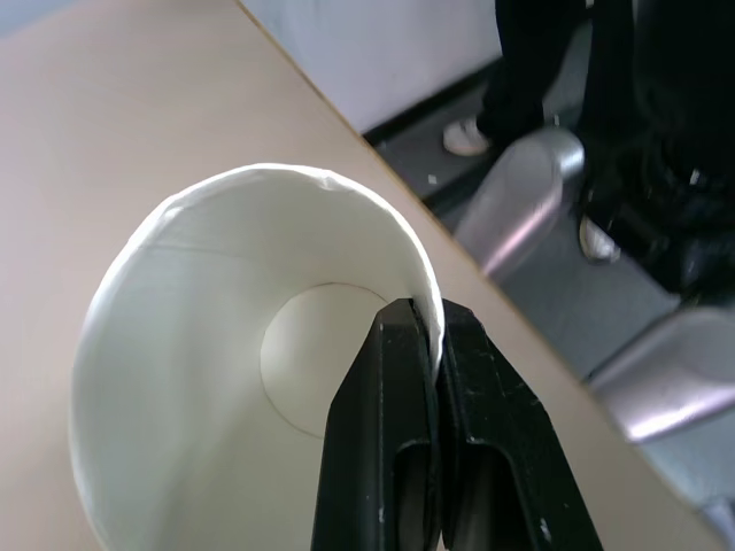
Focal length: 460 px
In this image, the depth of the spot at pixel (449, 335) is roughly 7.1 cm.
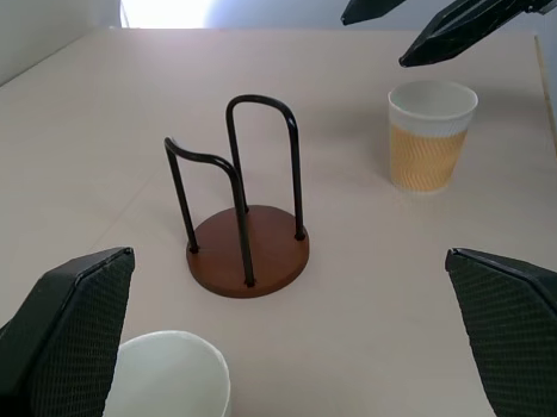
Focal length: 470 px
In this image, the depth of the spot at pixel (146, 198) is roughly 46.7 cm.
